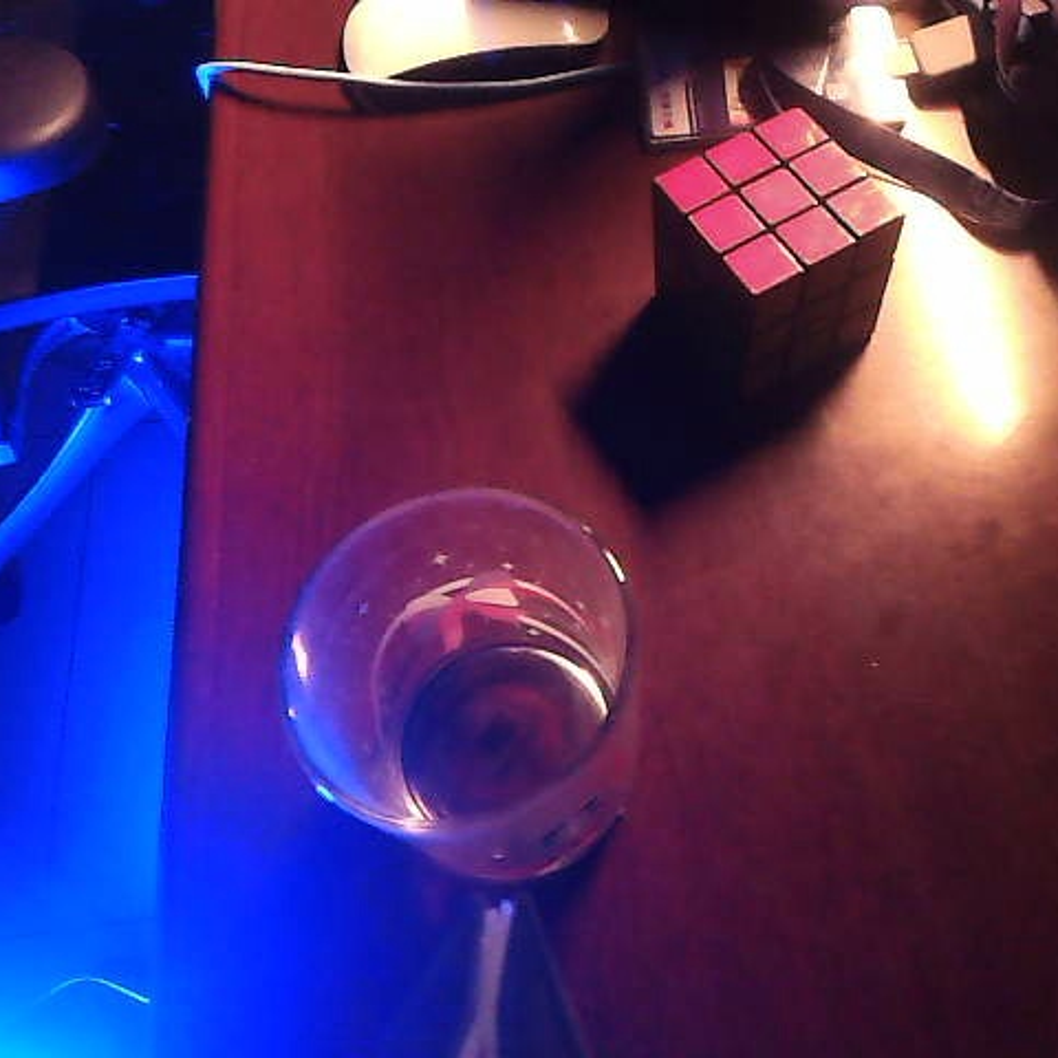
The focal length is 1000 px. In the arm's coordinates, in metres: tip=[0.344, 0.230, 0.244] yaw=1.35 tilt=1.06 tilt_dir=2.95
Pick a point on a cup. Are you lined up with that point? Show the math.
Cup: pixel (459, 660)
Where the gripper would land if lowered vertically: (592, 1030)
Error right in the image ≈ -0.041 m
Error up in the image ≈ 0.095 m
Image right, in the arm's axes = (cos(yaw), sin(yaw)) = (cos(1.35), sin(1.35)) = (0.219, 0.976)
Image up, in the arm's axes = (-sin(yaw), cos(yaw)) = (-0.976, 0.219)
Move = error right · image right + error up · image up = -0.041 · (0.219, 0.976) + 0.095 · (-0.976, 0.219) = (-0.102, -0.019) m
Target = tip + move = (0.344, 0.230) + (-0.102, -0.019) = (0.242, 0.211) m
Length of the move = √((-0.102)² + (-0.019)²) = 0.104 m
Lined up (within 0.02 m)? 0.104 ≥ 0.02, so no
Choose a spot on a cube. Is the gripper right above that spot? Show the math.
Cube: pixel (772, 230)
Where the gripper would land if lowered vertically: (592, 1030)
Error right in the image ≈ 0.053 m
Error up in the image ≈ 0.219 m
Image right, in the arm's axes = (cos(yaw), sin(yaw)) = (cos(1.35), sin(1.35)) = (0.219, 0.976)
Image up, in the arm's axes = (-sin(yaw), cos(yaw)) = (-0.976, 0.219)
Move = error right · image right + error up · image up = 0.053 · (0.219, 0.976) + 0.219 · (-0.976, 0.219) = (-0.202, 0.100) m
Target = tip + move = (0.344, 0.230) + (-0.202, 0.100) = (0.142, 0.330) m
Length of the move = √((-0.202)² + 0.100²) = 0.225 m
Lined up (within 0.02 m)? 0.225 ≥ 0.02, so no
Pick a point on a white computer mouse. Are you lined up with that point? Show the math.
White computer mouse: pixel (395, 38)
Where the gripper would land if lowered vertically: (592, 1030)
Error right in the image ≈ -0.092 m
Error up in the image ≈ 0.372 m
Image right, in the arm's axes = (cos(yaw), sin(yaw)) = (cos(1.35), sin(1.35)) = (0.219, 0.976)
Image up, in the arm's axes = (-sin(yaw), cos(yaw)) = (-0.976, 0.219)
Move = error right · image right + error up · image up = -0.092 · (0.219, 0.976) + 0.372 · (-0.976, 0.219) = (-0.383, -0.008) m
Target = tip + move = (0.344, 0.230) + (-0.383, -0.008) = (-0.039, 0.222) m
Length of the move = √((-0.383)² + (-0.008)²) = 0.383 m
Lined up (within 0.02 m)? 0.383 ≥ 0.02, so no
